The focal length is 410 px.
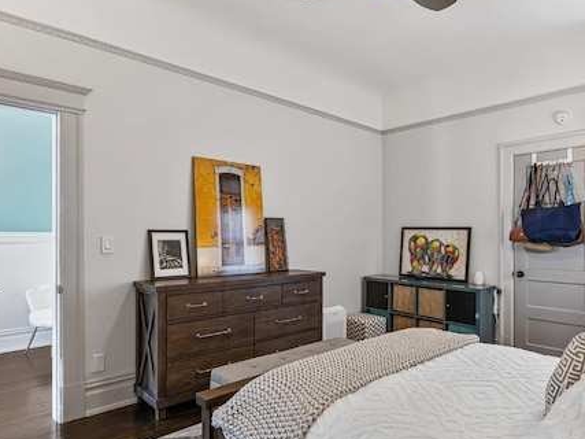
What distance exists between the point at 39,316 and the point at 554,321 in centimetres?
523

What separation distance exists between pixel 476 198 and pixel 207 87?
2882mm

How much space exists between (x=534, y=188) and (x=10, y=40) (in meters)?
4.28

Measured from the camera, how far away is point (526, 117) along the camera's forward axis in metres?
3.83

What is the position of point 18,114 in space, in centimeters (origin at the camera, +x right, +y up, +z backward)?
(-306, 118, -513)

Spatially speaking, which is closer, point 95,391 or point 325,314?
point 95,391

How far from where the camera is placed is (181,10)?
11.4 ft

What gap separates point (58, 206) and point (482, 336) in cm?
376

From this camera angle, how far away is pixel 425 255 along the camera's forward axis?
4.56 metres

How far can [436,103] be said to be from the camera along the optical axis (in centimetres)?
457

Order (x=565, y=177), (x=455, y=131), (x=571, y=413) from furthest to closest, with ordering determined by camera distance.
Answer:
(x=455, y=131), (x=565, y=177), (x=571, y=413)

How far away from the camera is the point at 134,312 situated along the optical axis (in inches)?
128

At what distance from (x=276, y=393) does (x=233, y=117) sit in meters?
2.75

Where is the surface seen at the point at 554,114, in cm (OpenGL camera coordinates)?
(250, 100, -364)

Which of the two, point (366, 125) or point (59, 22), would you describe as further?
point (366, 125)

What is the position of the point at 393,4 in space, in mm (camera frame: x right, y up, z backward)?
(817, 1695, -3222)

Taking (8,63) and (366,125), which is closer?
(8,63)

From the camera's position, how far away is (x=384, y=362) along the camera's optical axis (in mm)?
1934

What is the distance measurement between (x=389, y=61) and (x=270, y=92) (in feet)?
4.26

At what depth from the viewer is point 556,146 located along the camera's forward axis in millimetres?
3611

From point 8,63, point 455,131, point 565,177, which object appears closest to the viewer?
point 8,63

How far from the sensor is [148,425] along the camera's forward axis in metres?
2.83

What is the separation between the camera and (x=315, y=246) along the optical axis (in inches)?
174
